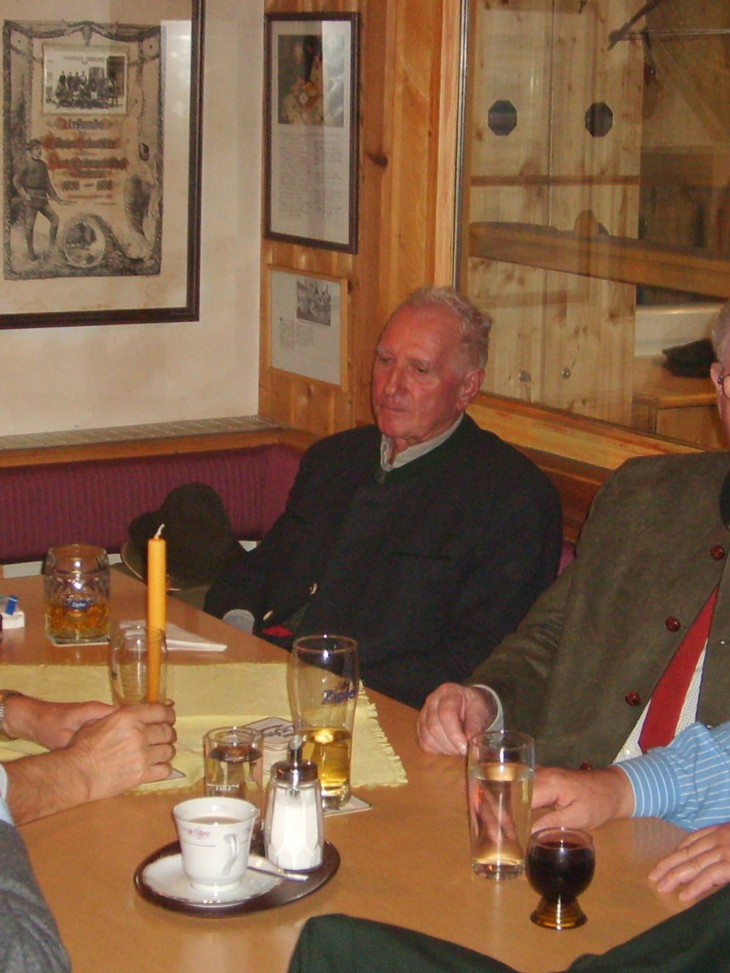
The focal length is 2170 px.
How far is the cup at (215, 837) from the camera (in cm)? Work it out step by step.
Endpoints: (215, 797), (215, 887)
Actual size ≈ 9.0 cm
Apparent size = 887 - 797 = 90 px
Depth = focal length * actual size / apparent size = 2170 * 9.0 / 90 = 217.0 cm
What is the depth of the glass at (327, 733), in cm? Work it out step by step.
Endpoints: (325, 634), (325, 808)
Actual size ≈ 19.8 cm
Apparent size = 808 - 634 = 174 px
Depth = focal length * actual size / apparent size = 2170 * 19.8 / 174 = 246.9 cm
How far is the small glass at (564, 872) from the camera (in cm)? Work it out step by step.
Endpoints: (560, 828), (560, 929)
Actual size ≈ 10.0 cm
Apparent size = 929 - 828 = 101 px
Depth = focal length * actual size / apparent size = 2170 * 10.0 / 101 = 214.9 cm
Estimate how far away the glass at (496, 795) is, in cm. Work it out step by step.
Endpoints: (500, 730), (500, 879)
Actual size ≈ 15.5 cm
Apparent size = 879 - 730 = 149 px
Depth = focal length * actual size / apparent size = 2170 * 15.5 / 149 = 225.7 cm
